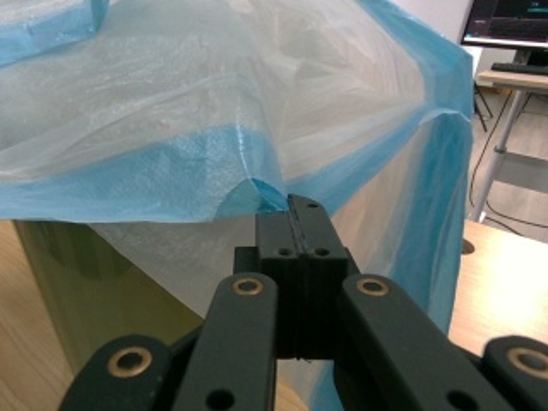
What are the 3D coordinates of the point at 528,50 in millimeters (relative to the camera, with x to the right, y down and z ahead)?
(1013, -619, 1531)

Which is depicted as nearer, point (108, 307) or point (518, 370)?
point (518, 370)

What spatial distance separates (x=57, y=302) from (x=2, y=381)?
0.349 feet

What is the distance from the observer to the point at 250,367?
51mm

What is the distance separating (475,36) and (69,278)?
1.832 m

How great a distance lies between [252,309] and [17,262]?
39.5 centimetres

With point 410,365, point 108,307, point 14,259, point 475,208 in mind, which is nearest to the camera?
point 410,365

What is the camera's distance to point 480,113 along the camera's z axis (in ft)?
13.159

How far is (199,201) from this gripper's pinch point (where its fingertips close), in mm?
26

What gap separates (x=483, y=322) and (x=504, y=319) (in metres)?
0.024

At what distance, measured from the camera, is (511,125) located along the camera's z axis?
167.2 centimetres

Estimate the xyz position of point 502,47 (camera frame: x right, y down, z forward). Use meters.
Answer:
(0.927, -0.644, 1.553)

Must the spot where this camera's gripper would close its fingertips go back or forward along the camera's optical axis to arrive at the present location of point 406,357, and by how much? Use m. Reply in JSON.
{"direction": "back", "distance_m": 0.059}

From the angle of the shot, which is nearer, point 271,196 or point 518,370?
point 518,370

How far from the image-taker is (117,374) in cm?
5.1

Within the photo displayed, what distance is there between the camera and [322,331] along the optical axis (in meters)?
0.080

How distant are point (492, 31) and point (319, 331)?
6.094ft

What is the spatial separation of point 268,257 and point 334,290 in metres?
0.016

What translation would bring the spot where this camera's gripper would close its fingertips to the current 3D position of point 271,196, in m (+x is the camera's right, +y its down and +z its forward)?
(-0.004, -0.009, -0.007)

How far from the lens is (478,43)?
1.583m

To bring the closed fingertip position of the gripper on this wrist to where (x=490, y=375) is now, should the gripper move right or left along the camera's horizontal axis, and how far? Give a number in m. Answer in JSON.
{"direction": "right", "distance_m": 0.029}

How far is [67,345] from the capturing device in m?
0.220

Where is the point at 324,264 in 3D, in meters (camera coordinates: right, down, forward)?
(0.010, 0.012, 0.079)

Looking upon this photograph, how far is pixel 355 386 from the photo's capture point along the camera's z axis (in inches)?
2.70

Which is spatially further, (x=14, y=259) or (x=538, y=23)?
(x=538, y=23)

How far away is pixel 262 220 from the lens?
3.76 inches

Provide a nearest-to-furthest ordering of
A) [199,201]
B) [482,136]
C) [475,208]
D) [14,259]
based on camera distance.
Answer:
[199,201] → [14,259] → [475,208] → [482,136]
